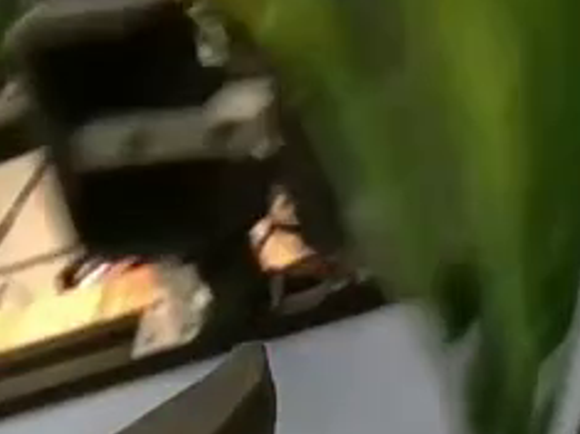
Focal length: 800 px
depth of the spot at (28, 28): 177 millimetres
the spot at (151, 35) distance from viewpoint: 190 millimetres
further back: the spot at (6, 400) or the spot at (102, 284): the spot at (102, 284)
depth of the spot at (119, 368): 623 millimetres
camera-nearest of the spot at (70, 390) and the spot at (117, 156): the spot at (117, 156)
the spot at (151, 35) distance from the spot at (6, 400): 518 millimetres
